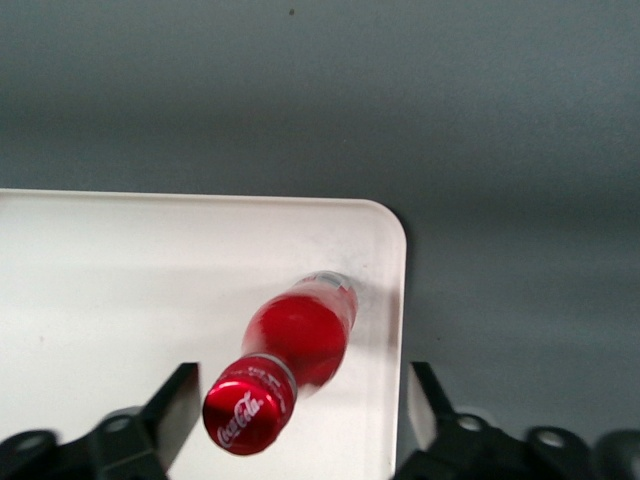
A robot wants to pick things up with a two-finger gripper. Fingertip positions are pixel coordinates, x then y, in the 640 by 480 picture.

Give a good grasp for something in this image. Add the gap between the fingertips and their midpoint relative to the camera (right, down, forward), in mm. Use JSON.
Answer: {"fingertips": [[213, 346], [319, 414]], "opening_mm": 50, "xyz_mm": [-23, 56, 152]}

